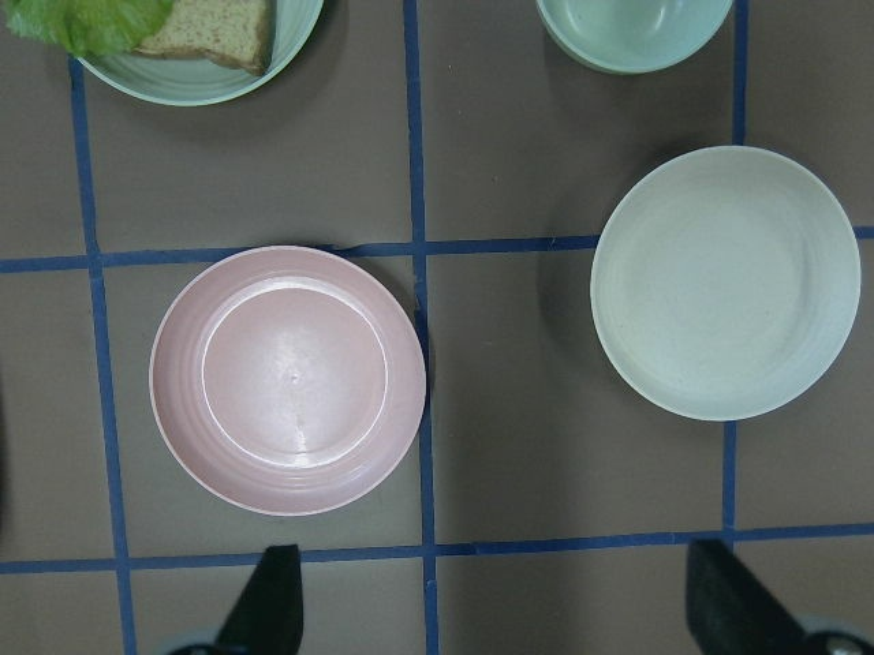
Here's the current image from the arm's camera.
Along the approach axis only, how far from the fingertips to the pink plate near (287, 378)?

331 mm

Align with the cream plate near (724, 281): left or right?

right

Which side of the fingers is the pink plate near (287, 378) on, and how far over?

left 134 mm

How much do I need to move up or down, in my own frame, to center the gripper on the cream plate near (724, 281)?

up 57 mm

